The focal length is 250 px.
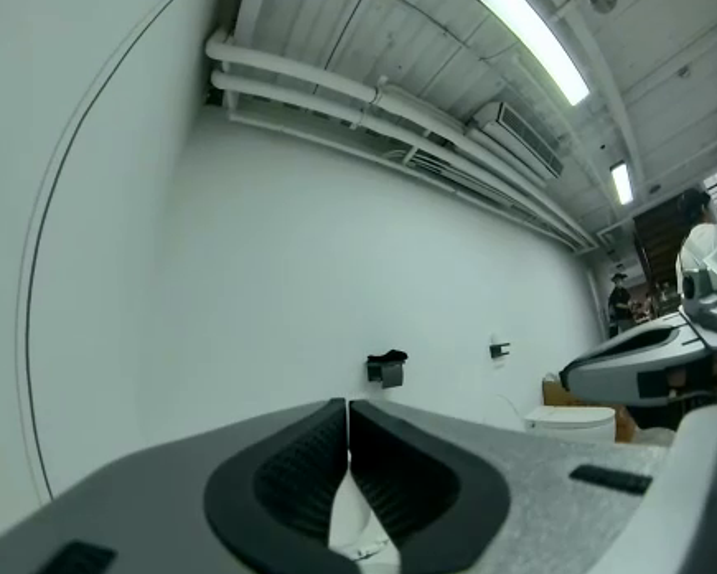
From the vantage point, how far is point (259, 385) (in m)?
1.012

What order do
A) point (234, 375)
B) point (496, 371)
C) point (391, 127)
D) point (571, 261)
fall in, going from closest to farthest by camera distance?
point (234, 375) < point (391, 127) < point (496, 371) < point (571, 261)

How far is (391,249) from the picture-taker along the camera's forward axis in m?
1.695

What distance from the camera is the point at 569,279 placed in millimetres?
3828

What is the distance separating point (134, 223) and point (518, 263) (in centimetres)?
340.5

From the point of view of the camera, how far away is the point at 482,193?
103.99 inches

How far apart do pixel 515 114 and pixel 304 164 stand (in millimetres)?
1861

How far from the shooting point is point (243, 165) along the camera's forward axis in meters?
1.329

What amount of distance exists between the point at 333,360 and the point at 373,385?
264mm

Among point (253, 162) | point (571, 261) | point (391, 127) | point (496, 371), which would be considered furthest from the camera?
point (571, 261)

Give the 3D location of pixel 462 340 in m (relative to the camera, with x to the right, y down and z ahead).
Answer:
(0.767, 0.397, 1.756)

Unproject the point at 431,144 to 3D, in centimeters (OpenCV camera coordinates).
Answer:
(58.0, -112.0, 176.6)

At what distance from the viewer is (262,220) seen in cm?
128.3

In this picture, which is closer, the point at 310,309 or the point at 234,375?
the point at 234,375

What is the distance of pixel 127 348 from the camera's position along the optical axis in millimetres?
653

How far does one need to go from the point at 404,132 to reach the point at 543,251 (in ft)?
10.456

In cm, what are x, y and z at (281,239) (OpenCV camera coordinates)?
(-42.1, -25.6, 130.0)

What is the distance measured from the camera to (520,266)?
2723mm

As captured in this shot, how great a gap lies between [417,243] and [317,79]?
129.2 cm

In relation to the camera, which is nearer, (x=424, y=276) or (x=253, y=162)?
(x=253, y=162)

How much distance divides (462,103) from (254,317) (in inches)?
91.93

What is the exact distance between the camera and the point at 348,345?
1.297 metres
